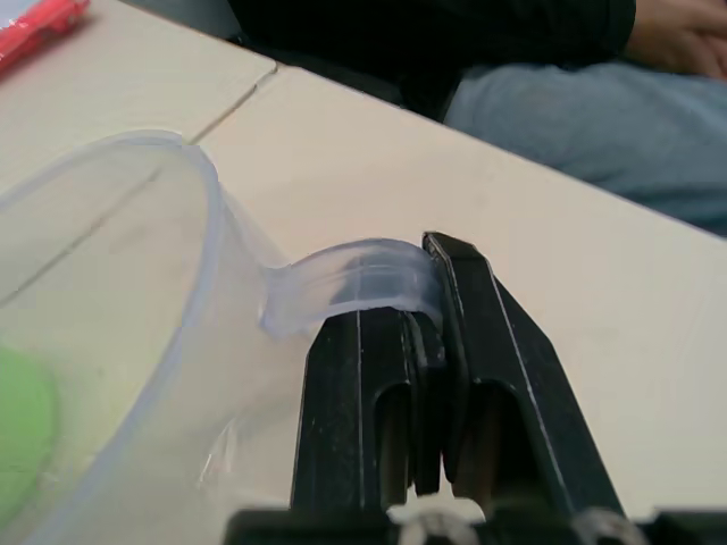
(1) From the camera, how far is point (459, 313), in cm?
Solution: 6.5 cm.
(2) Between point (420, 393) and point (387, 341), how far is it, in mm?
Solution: 8 mm.
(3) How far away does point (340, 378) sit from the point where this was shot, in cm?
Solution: 6.0 cm.
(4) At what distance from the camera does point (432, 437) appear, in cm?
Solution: 6.4 cm.
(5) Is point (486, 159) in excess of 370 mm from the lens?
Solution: No.
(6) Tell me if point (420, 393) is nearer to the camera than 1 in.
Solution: No.
